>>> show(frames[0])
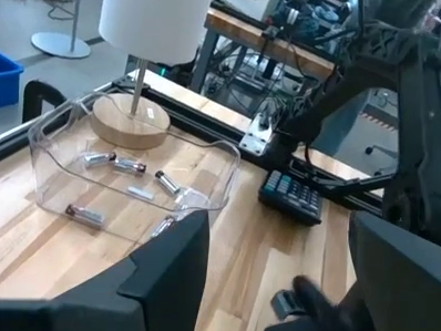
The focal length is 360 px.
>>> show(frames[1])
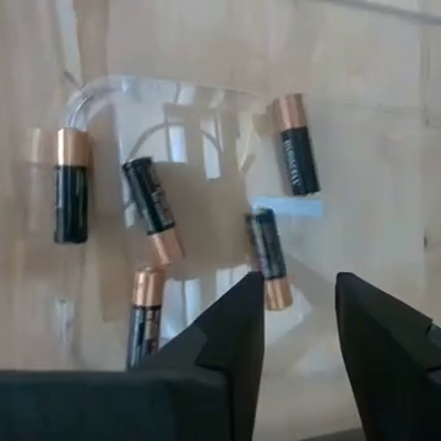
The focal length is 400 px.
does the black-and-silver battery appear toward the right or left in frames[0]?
left
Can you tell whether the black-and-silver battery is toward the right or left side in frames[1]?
right
